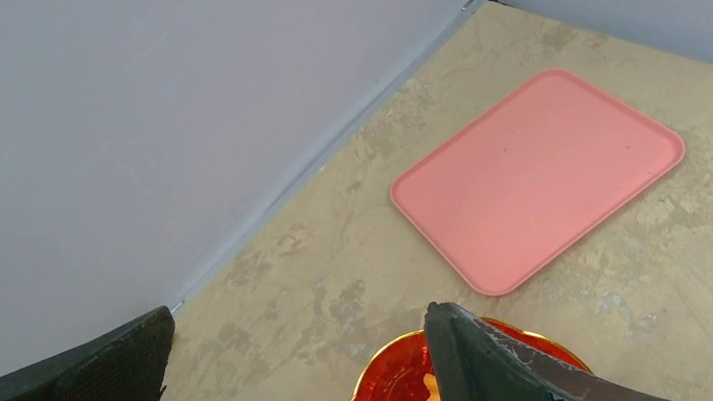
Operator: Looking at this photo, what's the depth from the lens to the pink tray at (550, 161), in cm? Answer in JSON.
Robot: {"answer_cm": 57.4}
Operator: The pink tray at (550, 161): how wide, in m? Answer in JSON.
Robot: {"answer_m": 0.307}
